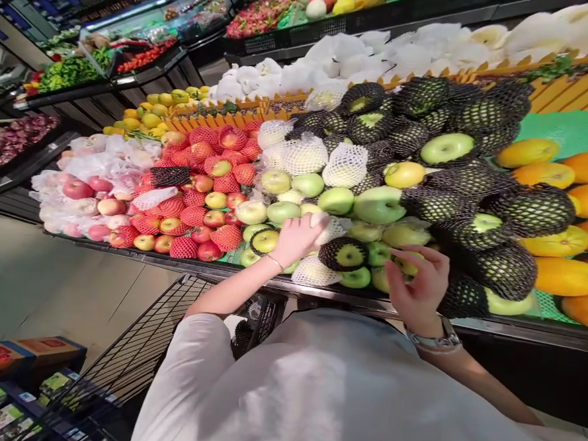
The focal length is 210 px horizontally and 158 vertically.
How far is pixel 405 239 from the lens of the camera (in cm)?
45.7

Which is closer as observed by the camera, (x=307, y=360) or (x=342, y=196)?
(x=307, y=360)

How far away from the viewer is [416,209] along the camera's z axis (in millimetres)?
453

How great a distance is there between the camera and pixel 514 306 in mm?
440

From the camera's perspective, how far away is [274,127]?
0.560 m

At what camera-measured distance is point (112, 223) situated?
628mm

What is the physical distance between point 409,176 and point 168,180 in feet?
2.051

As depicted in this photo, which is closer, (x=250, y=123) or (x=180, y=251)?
(x=180, y=251)

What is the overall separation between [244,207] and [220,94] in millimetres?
661

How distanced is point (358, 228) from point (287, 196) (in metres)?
0.201

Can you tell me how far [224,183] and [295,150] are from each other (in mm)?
264

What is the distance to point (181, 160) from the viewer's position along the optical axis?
67.6 cm

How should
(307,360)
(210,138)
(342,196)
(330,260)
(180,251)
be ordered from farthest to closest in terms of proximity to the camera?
(210,138)
(180,251)
(342,196)
(330,260)
(307,360)

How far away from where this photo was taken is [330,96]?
0.550m

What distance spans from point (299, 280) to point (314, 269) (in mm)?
46

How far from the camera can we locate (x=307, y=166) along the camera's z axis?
19.26 inches

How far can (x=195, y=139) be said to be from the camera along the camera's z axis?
0.647 m

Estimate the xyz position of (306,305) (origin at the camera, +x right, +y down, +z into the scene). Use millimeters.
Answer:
(68, 710, 1333)

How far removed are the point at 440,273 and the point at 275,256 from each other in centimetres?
23.0

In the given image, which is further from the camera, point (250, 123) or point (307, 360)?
point (250, 123)

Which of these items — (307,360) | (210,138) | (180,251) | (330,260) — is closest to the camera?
(307,360)

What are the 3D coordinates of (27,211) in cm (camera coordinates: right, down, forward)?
(-247.7, -12.4, 151.3)

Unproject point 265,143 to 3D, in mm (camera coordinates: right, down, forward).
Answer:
(-84, -284, 581)
